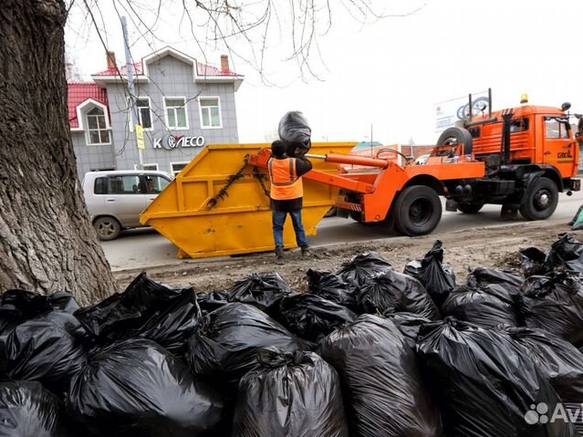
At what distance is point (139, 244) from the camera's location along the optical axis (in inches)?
286

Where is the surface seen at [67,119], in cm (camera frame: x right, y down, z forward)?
(-155, -69, 256)

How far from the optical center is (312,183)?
6030 millimetres

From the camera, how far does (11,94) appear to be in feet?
7.14

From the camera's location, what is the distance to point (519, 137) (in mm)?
7970

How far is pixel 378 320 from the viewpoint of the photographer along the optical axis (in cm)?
163

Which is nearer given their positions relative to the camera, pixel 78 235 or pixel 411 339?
pixel 411 339

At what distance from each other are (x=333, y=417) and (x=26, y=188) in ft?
7.17

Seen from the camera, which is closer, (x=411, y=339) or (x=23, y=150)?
(x=411, y=339)

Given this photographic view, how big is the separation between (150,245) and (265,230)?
8.72ft

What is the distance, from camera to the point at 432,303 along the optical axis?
2.29 metres

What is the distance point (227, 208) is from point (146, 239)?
316 centimetres

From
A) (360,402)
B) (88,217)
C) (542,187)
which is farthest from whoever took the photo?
(542,187)

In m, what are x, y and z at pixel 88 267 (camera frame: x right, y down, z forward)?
(-1.44, 0.35, 2.63)

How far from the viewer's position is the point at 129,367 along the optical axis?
1352mm

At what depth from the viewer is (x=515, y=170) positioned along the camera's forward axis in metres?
7.75

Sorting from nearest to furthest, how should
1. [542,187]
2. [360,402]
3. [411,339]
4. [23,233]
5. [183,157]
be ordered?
[360,402], [411,339], [23,233], [542,187], [183,157]

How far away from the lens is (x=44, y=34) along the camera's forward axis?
2.30 meters

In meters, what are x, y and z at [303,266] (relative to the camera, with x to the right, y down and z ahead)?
(0.15, 0.63, 4.81)

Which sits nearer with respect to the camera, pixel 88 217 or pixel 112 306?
pixel 112 306

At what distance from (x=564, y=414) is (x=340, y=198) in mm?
5258

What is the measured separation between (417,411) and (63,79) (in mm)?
2861

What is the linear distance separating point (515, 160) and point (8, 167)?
29.3 feet
